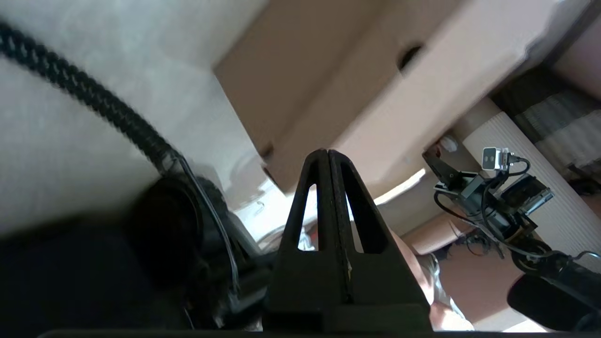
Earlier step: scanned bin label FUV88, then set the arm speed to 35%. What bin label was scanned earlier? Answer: The scanned bin label was FUV88.
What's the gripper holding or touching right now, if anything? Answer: Nothing that I can see
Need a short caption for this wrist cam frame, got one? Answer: Tilted wrist view with another robot arm at right
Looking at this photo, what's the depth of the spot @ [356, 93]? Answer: Somewhere near 0.23 meters.
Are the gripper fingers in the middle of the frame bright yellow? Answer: No, they're black.
